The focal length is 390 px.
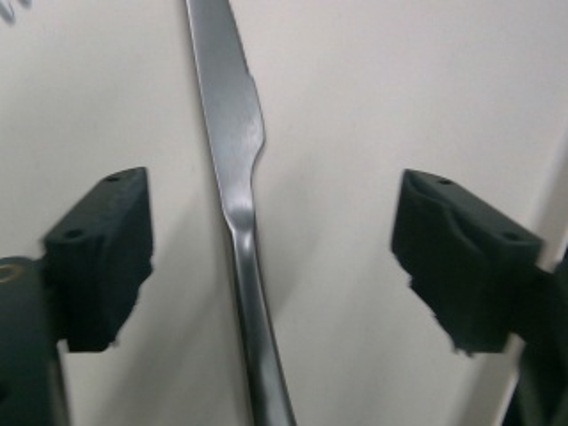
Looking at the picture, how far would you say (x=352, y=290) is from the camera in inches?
5.59

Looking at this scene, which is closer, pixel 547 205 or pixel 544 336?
pixel 544 336

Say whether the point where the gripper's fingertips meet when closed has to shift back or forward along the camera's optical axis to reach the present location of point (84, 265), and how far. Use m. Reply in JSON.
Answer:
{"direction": "back", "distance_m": 0.044}

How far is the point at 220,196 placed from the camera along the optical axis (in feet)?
0.429

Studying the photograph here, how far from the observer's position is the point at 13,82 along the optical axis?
0.113 m

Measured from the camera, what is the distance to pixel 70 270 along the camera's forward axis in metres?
0.068

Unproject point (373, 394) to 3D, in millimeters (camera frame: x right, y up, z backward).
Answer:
(31, -64, -138)

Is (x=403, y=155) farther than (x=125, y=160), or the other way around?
(x=403, y=155)

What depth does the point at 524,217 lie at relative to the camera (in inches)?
6.85

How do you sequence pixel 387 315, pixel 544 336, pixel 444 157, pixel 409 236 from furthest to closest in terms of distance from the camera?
pixel 444 157 → pixel 387 315 → pixel 409 236 → pixel 544 336

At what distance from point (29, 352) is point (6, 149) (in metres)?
0.086

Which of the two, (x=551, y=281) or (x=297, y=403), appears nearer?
(x=551, y=281)

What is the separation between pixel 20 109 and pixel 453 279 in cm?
13.0

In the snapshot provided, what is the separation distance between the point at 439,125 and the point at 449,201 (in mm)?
89

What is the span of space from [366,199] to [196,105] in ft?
0.236

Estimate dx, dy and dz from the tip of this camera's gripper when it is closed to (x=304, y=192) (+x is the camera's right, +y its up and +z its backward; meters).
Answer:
(0.008, 0.009, -0.030)

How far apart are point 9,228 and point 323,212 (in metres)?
0.103

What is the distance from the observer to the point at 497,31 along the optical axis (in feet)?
0.614

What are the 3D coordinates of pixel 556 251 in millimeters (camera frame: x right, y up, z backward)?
(106, -15, -160)

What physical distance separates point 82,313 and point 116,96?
80 mm

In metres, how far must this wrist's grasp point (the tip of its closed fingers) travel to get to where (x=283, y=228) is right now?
0.025

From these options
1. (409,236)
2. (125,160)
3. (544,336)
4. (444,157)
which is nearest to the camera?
(544,336)

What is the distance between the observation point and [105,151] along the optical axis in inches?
4.72

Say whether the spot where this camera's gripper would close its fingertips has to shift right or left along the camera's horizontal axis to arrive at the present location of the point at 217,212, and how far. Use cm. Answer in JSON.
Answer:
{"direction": "left", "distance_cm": 2.2}

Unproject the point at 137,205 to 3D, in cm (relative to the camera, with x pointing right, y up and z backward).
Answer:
(-3.4, 0.2, -8.6)

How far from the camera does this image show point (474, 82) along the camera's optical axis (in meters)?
0.177

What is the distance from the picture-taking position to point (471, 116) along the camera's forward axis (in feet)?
0.570
